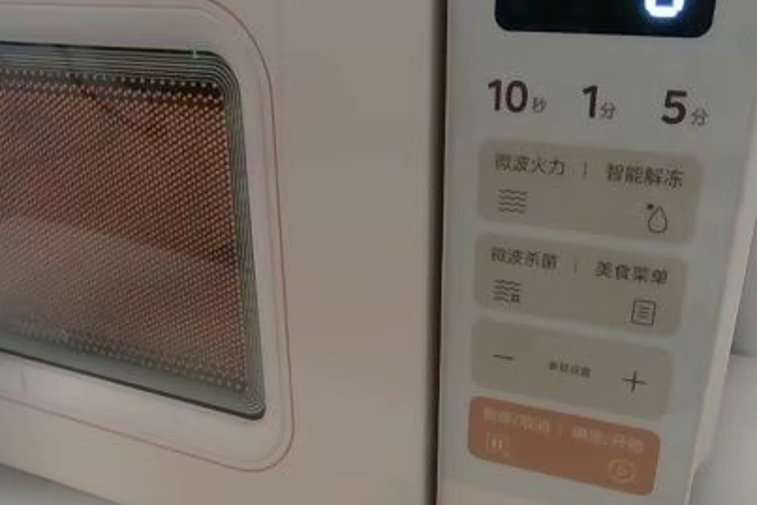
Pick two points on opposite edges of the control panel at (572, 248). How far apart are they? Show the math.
Real span ≈ 8.1 cm
Edge pixels: (446, 244), (745, 255)
Apparent span = √((745 - 446)² + (255 - 244)²) = 299 px
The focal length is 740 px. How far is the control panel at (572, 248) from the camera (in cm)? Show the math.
Depth = focal length · real span / apparent span = 740 · 8.1 / 299 = 20.0 cm
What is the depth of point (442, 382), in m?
0.23
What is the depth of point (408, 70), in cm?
20.0
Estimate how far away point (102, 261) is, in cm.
27.5
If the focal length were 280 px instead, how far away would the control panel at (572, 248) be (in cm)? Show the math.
Depth = focal length · real span / apparent span = 280 · 8.1 / 299 = 7.6 cm
